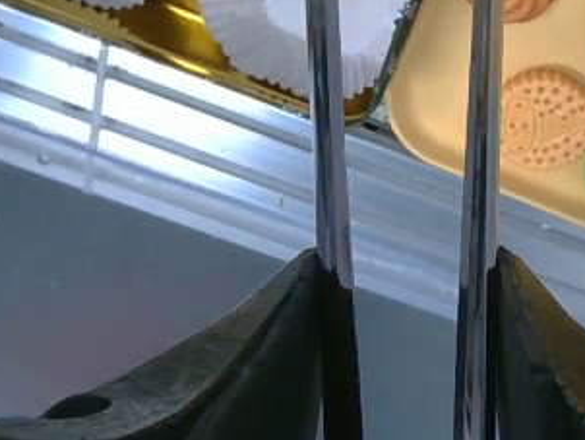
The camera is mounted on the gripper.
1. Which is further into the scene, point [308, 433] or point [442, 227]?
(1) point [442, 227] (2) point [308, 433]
(1) point [442, 227]
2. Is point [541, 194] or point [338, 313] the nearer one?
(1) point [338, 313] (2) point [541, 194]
(1) point [338, 313]
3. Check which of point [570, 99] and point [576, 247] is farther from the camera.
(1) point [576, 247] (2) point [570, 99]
(1) point [576, 247]
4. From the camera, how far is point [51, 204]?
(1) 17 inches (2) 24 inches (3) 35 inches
(1) 17 inches
